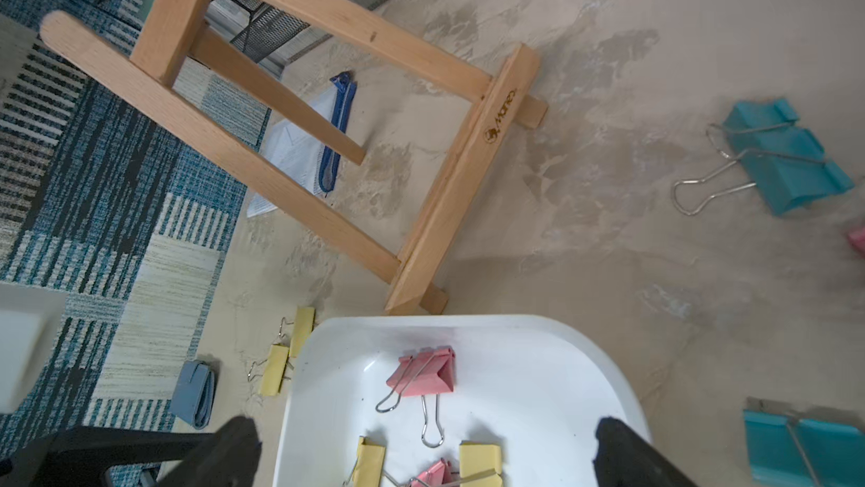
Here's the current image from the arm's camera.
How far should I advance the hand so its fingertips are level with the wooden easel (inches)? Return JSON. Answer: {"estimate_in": 6.6}
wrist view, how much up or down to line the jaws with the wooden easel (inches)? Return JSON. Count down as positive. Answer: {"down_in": -0.9}
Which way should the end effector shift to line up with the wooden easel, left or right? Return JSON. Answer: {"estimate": "right"}
